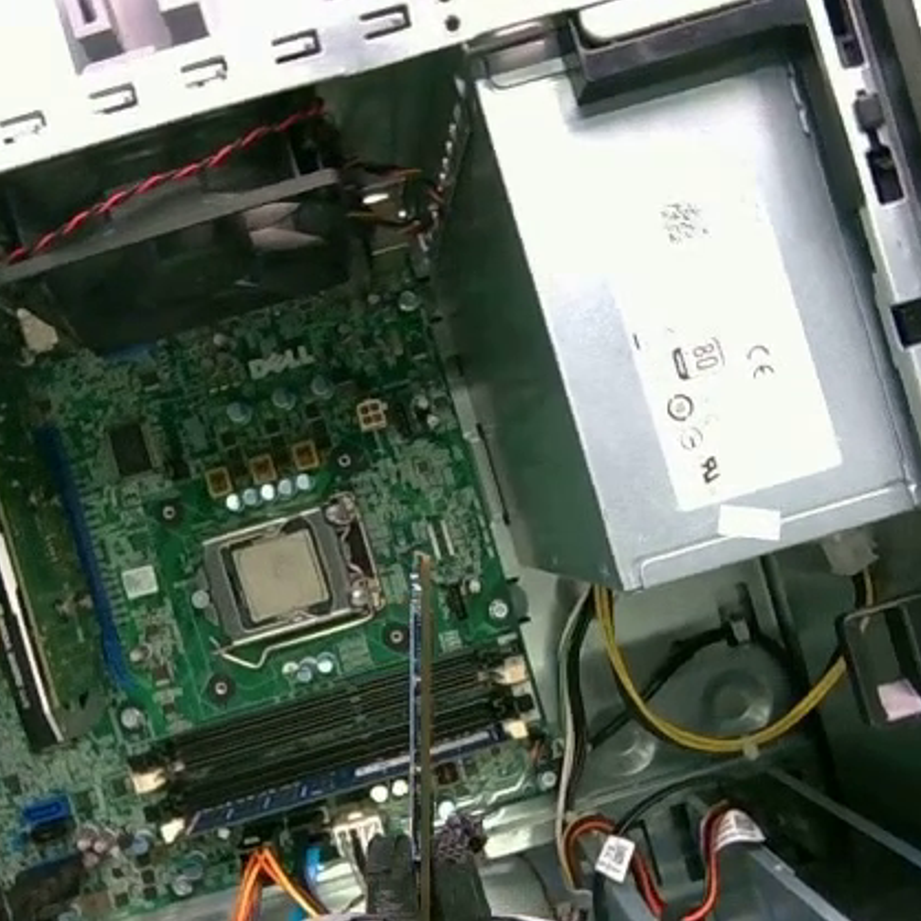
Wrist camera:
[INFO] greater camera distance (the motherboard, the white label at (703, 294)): the motherboard
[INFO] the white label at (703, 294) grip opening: 4.3 centimeters
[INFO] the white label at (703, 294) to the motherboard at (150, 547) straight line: 23.3 centimeters
